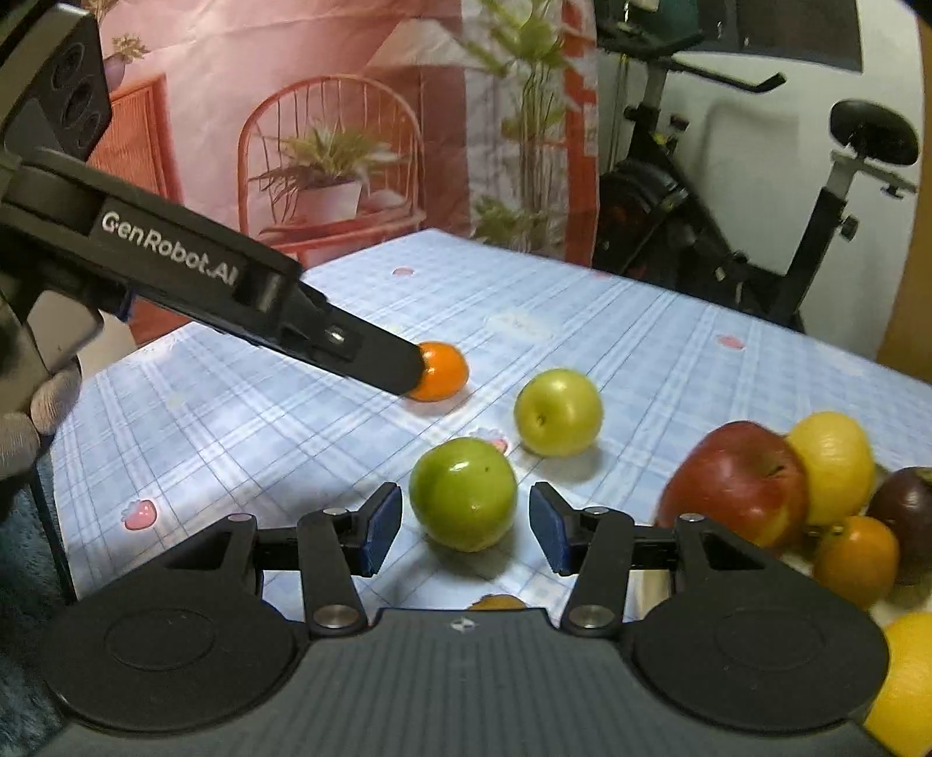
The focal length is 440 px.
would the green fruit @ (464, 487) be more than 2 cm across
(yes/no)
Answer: Yes
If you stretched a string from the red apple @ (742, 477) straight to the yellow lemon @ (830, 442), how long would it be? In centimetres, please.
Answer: 6.9 cm
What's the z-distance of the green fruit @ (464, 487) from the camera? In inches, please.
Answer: 5.5 in
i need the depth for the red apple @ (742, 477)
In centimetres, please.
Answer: 12.2 cm
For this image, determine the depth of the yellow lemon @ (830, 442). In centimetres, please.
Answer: 13.9 cm
